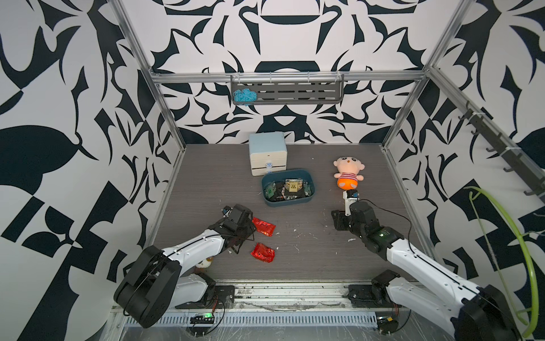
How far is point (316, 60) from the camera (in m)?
0.908
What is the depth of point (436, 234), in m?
0.900
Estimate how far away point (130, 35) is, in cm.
79.8
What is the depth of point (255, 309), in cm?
73.3
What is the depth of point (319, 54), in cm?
88.3
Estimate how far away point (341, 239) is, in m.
0.888
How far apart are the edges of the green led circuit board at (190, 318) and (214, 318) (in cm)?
8.3
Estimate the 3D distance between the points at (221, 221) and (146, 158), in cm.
49.5
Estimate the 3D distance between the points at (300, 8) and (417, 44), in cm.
49.4
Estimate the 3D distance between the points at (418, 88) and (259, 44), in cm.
72.8
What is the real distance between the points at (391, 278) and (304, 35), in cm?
89.2
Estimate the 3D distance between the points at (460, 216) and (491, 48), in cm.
56.0
